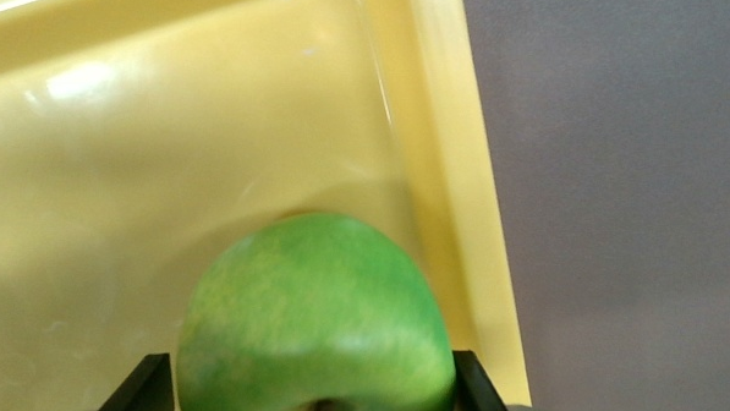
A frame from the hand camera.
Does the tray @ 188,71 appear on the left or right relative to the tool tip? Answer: Left
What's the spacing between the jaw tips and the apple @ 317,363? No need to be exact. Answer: Roughly 0.06 m
